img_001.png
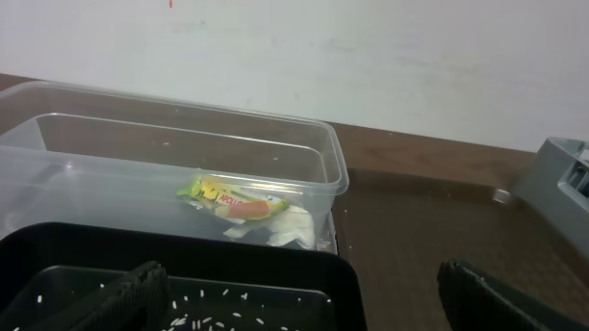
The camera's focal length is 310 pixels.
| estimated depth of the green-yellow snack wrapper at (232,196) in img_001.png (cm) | 25.8 |
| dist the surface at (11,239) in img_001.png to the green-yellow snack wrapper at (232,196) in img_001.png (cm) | 16.6 |
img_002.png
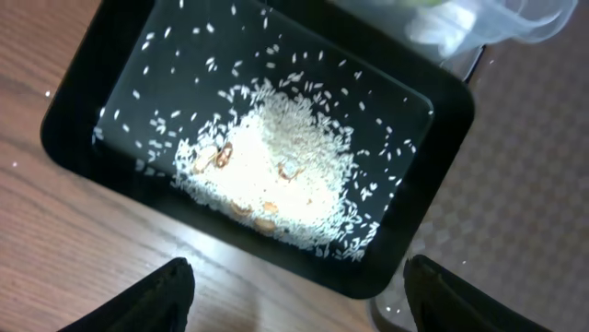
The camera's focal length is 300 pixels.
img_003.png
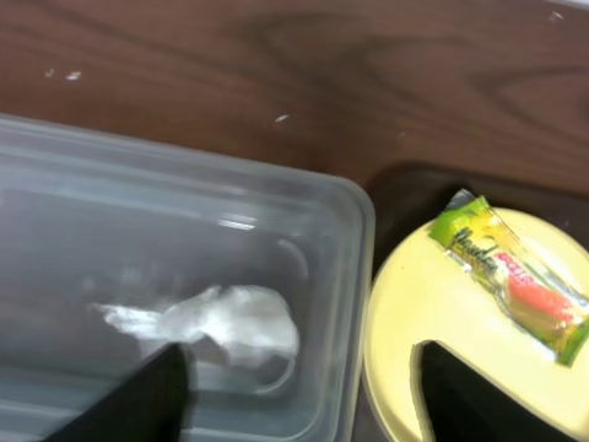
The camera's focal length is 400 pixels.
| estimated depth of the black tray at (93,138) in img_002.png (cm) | 23.4 |
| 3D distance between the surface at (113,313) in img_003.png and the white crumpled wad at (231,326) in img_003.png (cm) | 7.8 |
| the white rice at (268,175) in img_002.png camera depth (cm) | 24.8 |
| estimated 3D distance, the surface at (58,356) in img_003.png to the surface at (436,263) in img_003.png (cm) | 25.8 |
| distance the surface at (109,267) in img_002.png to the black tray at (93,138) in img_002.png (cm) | 10.7 |
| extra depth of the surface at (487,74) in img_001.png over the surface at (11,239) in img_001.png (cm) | 33.2 |
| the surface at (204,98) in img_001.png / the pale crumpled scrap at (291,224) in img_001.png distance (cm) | 38.9 |
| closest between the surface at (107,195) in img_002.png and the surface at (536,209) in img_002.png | surface at (107,195) in img_002.png |
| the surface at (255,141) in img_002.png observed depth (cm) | 24.6 |
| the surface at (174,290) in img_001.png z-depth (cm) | 26.0 |
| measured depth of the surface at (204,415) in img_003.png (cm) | 24.1 |
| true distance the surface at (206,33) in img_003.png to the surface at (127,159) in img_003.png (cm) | 11.9 |
